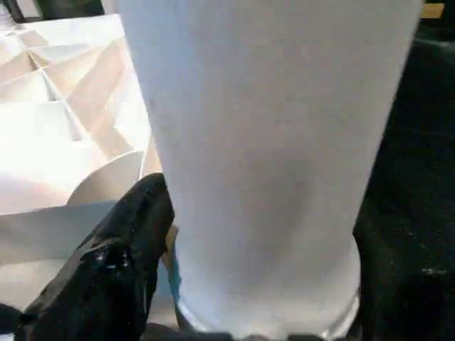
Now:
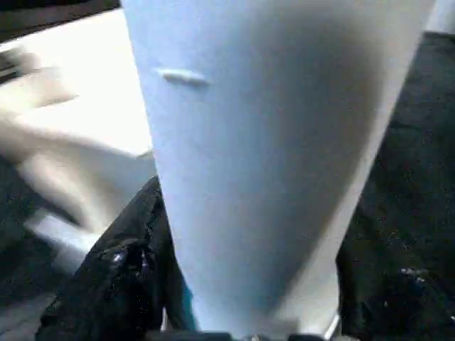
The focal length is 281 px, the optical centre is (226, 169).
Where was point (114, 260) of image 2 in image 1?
on the gripper
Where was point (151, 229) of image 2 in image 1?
on the gripper
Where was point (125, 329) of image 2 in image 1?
on the gripper
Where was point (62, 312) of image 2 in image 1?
on the gripper
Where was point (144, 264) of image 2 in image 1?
on the gripper
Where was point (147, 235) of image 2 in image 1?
on the gripper
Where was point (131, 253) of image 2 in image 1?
on the gripper
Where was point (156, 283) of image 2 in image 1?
on the gripper
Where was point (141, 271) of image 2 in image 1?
on the gripper
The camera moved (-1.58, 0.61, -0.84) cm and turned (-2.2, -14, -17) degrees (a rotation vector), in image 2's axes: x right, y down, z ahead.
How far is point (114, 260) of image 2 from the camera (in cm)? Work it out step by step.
Match in image 1: it moves with the camera, so can't triangulate
Estimated depth ≈ 6.5 cm
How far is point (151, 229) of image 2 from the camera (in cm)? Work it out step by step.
Match in image 1: it moves with the camera, so can't triangulate
Estimated depth ≈ 7.7 cm
